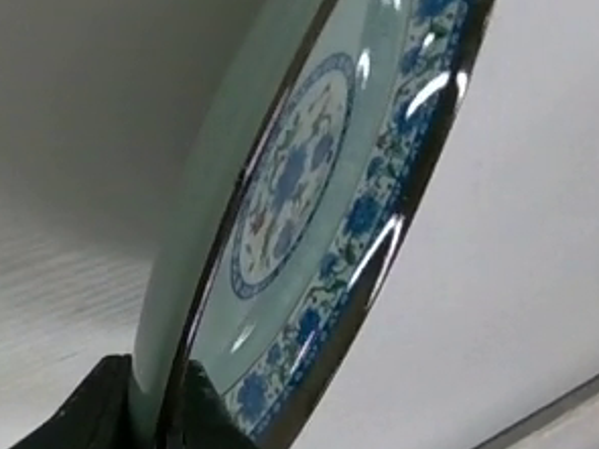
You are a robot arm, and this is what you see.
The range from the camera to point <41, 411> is 0.195m.
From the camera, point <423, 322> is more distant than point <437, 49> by 0.100m.
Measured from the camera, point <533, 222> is 0.316m away.
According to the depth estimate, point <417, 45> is 0.205m from the camera.
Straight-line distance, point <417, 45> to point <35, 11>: 0.105m.
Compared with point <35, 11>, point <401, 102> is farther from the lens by 0.083m.
